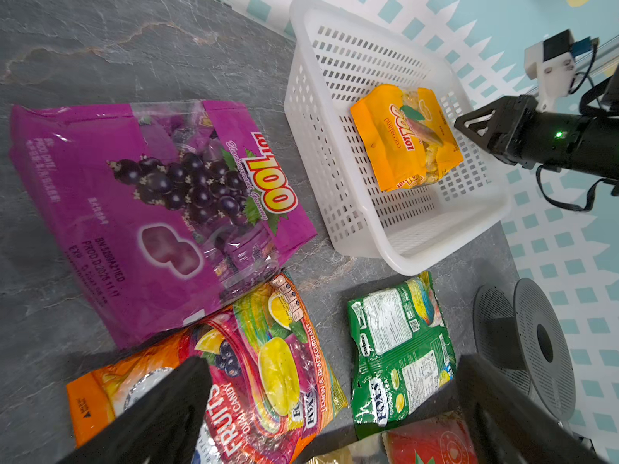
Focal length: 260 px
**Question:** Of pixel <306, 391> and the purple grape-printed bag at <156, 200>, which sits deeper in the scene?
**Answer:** Pixel <306, 391>

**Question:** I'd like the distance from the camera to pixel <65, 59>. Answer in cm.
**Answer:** 22.2 centimetres

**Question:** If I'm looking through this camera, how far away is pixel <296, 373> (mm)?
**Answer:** 221 millimetres

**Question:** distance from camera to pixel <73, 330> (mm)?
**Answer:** 181 millimetres

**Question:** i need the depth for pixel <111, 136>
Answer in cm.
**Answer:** 16.5 centimetres

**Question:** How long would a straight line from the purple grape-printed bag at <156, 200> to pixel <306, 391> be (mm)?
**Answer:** 180 millimetres

